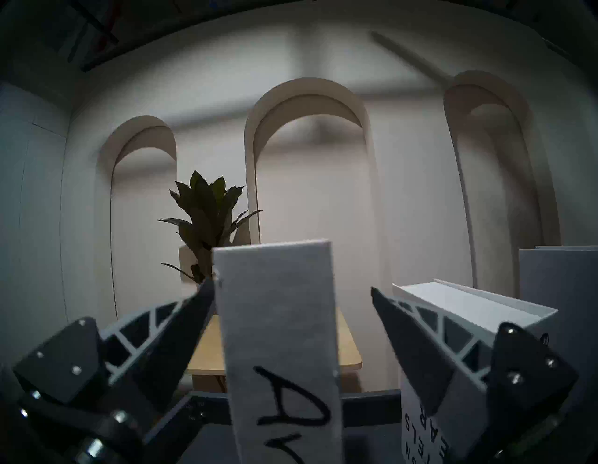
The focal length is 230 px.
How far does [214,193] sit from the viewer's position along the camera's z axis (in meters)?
1.165

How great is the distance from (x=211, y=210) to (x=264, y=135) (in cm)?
76.2

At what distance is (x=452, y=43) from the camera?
1312 millimetres

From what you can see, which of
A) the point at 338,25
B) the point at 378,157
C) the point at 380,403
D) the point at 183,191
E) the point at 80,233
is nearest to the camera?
the point at 380,403

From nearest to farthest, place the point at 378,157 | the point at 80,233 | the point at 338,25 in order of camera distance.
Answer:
the point at 378,157 < the point at 338,25 < the point at 80,233

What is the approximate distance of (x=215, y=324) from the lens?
3.539ft

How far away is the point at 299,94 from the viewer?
1579 millimetres

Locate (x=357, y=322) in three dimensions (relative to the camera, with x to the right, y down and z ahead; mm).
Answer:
(404, 598, 1452)

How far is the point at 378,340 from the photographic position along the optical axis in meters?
1.426

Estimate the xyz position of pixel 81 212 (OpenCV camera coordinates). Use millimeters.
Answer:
(-1709, -153, 1549)

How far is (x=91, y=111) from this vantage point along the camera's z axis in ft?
5.322

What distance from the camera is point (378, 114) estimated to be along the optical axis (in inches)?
52.81

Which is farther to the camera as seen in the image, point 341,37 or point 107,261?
point 107,261

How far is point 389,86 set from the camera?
4.411 feet

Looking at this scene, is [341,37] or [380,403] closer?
[380,403]

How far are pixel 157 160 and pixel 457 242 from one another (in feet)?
7.131

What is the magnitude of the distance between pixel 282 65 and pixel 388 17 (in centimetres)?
90.7

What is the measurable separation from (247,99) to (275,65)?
32.0 cm

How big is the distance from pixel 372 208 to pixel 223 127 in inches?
44.21

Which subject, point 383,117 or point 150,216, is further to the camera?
point 150,216

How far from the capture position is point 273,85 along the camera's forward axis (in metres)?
1.436

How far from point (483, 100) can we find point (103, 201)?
3105 millimetres

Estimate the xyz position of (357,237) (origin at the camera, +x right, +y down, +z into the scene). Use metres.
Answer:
(0.405, 0.044, 1.488)
